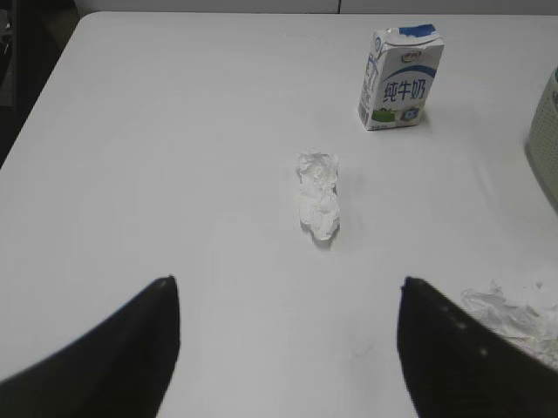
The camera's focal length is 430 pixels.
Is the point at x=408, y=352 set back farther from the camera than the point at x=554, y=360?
No.
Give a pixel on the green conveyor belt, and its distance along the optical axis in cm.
I can't find the green conveyor belt in this picture.
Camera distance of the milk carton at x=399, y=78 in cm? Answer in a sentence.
Its depth is about 44.7 cm.
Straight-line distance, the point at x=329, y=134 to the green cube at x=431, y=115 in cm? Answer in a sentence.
The camera can't see the green cube from here.
